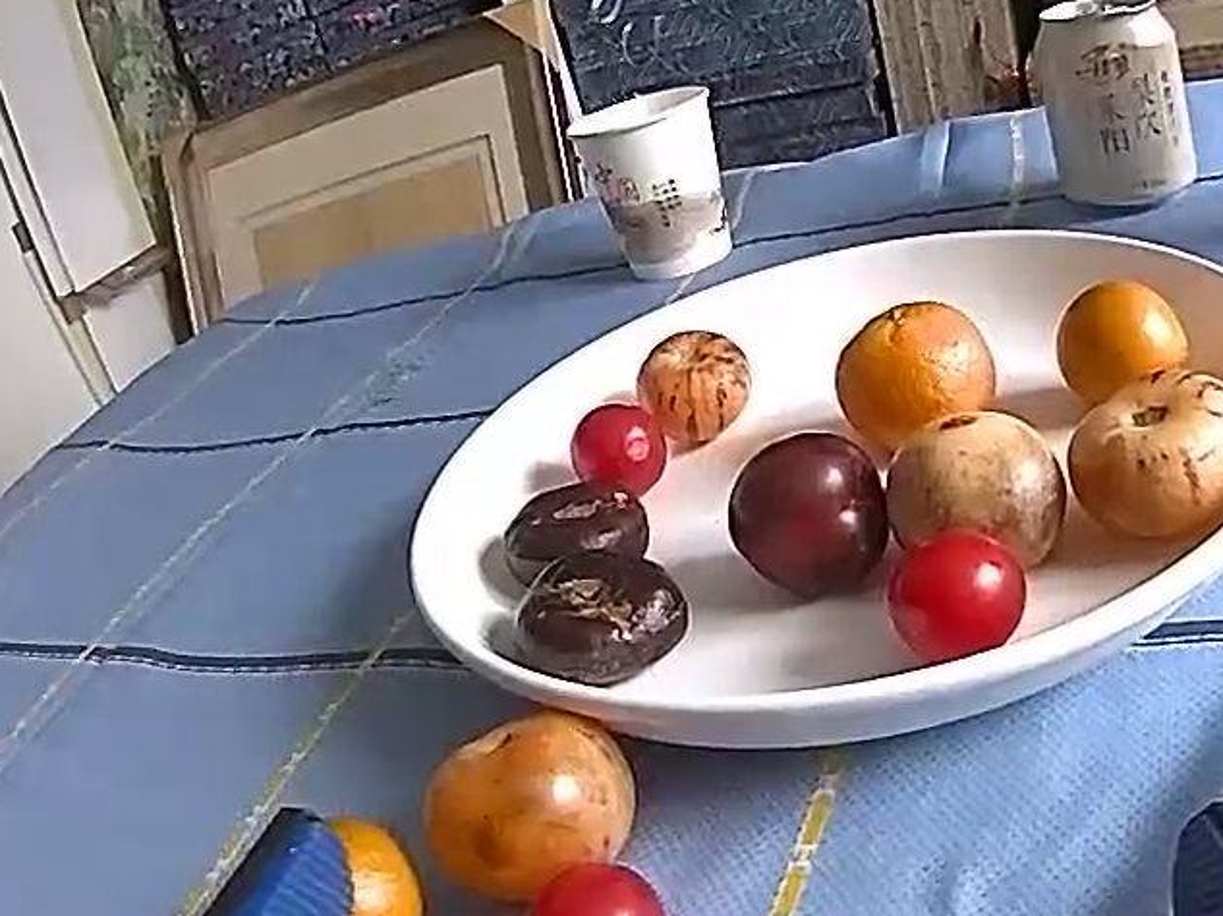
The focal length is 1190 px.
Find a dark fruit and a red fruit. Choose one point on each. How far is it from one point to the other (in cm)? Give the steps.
Dark fruit: pixel (808, 505), depth ≈ 29.1 cm
Red fruit: pixel (592, 907), depth ≈ 21.7 cm
Offset in the image plane ≈ 8.8 cm
Depth offset = 29.1 − 21.7 = 7.4 cm
Distance = √(offset in the image plane² + depth offset²) = √(8.8² + 7.4²) = 11.5 cm
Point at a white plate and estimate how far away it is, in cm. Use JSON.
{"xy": [785, 323], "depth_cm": 43.4}
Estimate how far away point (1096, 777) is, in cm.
24.1
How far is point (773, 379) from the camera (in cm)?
42.3
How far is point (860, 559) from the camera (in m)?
0.295
